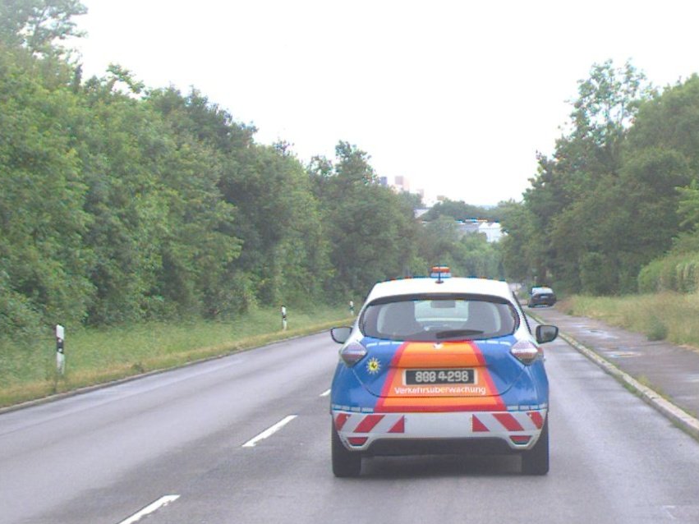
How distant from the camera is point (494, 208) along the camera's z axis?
20.7 meters

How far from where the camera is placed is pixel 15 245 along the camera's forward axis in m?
57.2

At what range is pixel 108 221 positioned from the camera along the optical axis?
7669 cm

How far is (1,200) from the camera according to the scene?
57726 millimetres

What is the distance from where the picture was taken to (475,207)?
20.7m

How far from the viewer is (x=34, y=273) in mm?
68431

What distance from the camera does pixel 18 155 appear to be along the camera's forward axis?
59527mm

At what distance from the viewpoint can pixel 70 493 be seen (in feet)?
68.8

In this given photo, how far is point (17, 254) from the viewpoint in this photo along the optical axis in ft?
190
